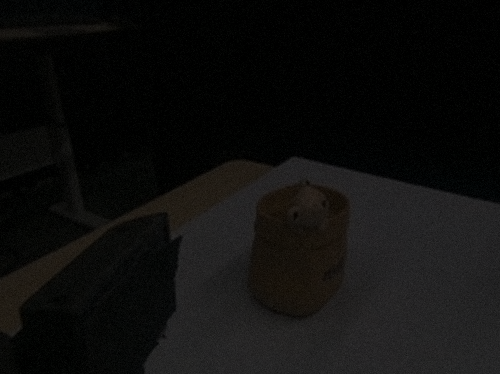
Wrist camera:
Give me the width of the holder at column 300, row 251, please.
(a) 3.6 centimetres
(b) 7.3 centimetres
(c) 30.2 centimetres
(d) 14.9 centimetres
b
